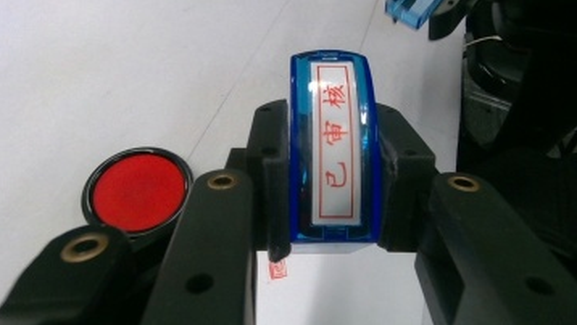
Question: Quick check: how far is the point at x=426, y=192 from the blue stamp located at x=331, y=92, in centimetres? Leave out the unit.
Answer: 3.6

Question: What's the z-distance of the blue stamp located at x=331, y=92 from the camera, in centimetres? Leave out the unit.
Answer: 9.6

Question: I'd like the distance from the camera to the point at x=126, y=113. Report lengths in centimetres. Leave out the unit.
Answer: 27.4

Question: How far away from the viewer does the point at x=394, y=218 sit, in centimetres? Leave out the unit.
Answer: 8.7

